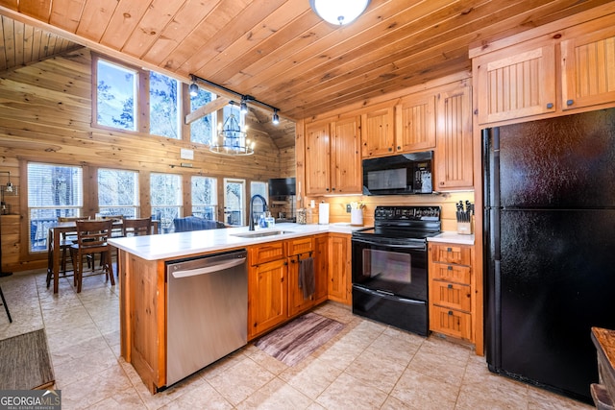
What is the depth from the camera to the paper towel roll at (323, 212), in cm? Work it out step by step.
Opposite edges: (323, 202), (323, 224)
Real size across the view ≈ 32.6 cm
Size in pixels = 224 − 202 = 22 px
Focal length ≈ 250 px
Distance from the camera = focal length × real size ÷ size in pixels = 250 × 32.6 ÷ 22 = 370.5 cm
